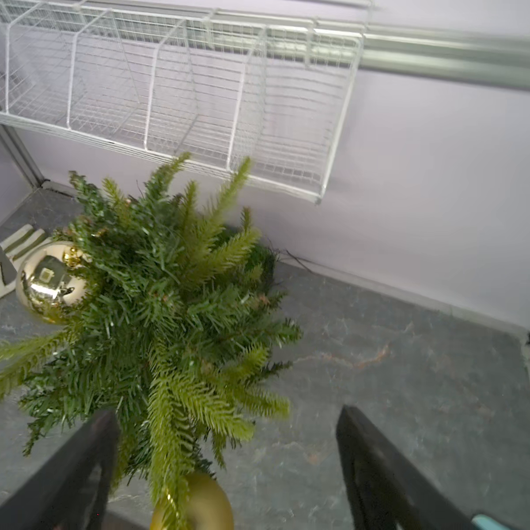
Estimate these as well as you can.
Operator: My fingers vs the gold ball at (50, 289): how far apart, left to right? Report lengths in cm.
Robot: 11.8 centimeters left.
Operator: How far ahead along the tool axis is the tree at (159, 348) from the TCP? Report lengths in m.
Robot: 0.129 meters.
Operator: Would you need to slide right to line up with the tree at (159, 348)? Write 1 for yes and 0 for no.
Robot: 0
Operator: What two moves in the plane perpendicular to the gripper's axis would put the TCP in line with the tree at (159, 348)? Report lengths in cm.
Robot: 5.7 centimeters left, 8.8 centimeters down.
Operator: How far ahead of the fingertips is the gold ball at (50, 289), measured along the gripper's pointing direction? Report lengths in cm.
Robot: 10.5 centimeters.
